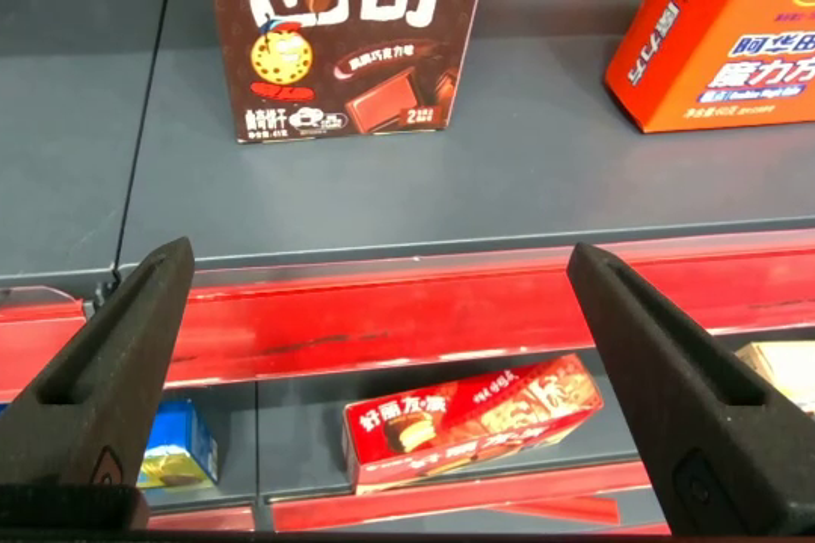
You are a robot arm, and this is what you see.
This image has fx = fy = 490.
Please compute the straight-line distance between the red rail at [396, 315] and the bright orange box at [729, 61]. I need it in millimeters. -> around 165 mm
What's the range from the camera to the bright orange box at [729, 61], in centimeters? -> around 19.2 cm
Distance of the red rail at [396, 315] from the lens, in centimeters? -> around 18.6 cm
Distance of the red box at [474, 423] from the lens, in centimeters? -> around 45.3 cm
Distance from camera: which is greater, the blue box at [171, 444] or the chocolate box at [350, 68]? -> the blue box
